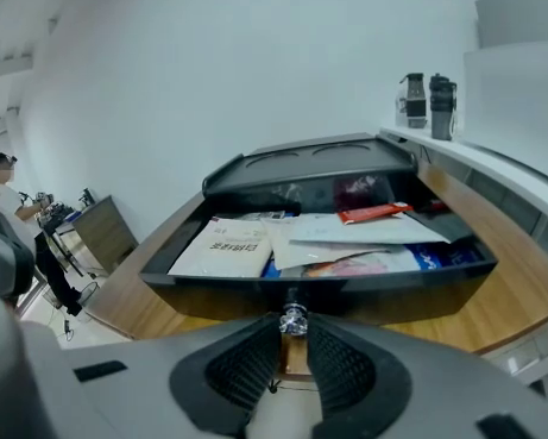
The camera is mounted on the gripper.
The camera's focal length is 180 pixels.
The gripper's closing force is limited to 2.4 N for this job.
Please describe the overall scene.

A dark gripper is positioned in front of an open black drawer or tray holding assorted packets and papers, on a wooden surface against a pale wall. Two bottles stand on a white ledge to the right. On the left, a person is partly visible near some equipment in the background.

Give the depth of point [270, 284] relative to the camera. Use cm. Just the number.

10.7

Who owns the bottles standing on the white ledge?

The photo does not show who owns them.

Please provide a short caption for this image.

Gripper facing an open drawer of packages

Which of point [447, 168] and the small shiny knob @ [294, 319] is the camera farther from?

point [447, 168]

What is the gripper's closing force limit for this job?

2.4 N

